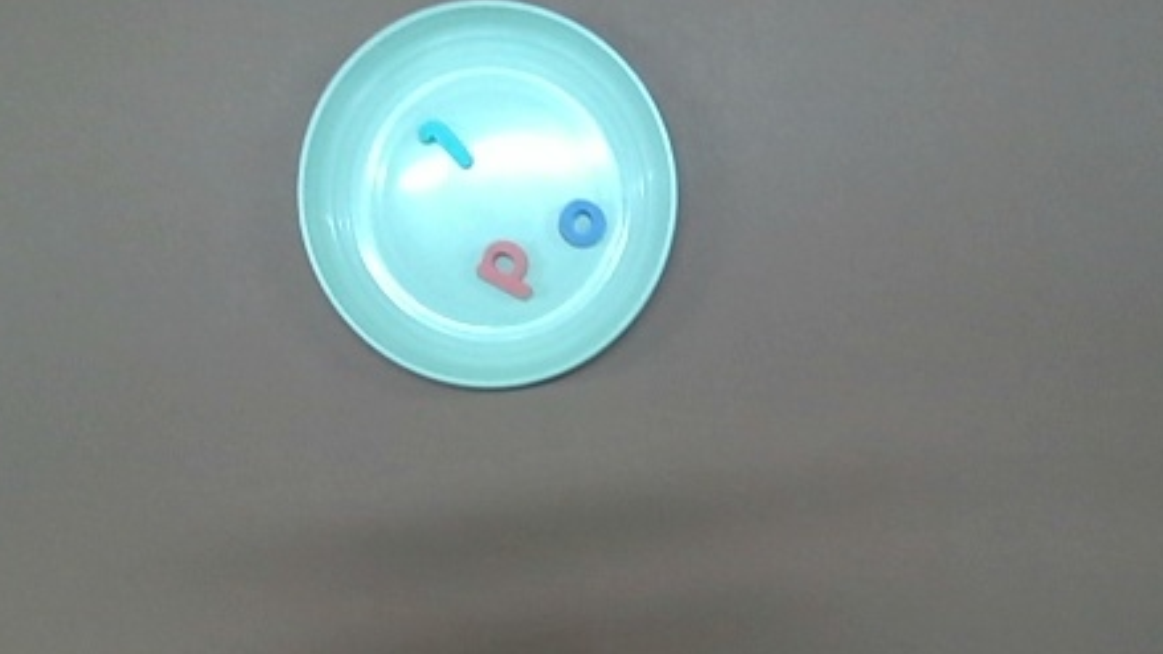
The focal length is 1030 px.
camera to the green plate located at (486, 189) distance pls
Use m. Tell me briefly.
The green plate located at (486, 189) sits 0.553 m from the camera.

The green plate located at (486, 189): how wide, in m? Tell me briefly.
In reality, the green plate located at (486, 189) is 0.197 m wide.

